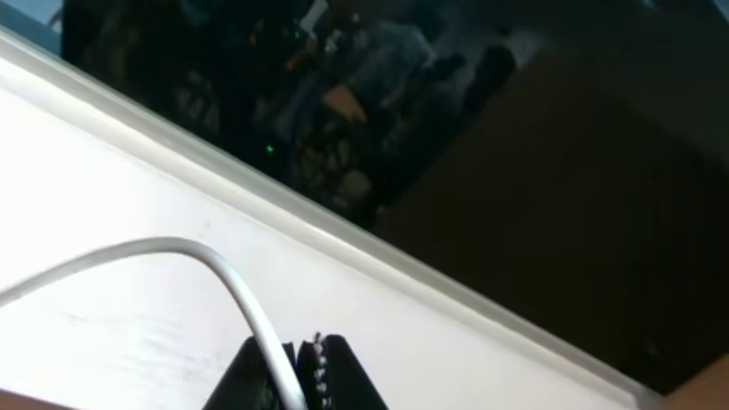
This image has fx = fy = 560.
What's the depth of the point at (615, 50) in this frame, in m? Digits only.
0.665
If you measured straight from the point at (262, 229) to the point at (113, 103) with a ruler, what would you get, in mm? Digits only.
196
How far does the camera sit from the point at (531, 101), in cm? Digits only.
67.4
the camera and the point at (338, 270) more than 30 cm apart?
yes
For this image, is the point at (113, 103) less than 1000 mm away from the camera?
yes
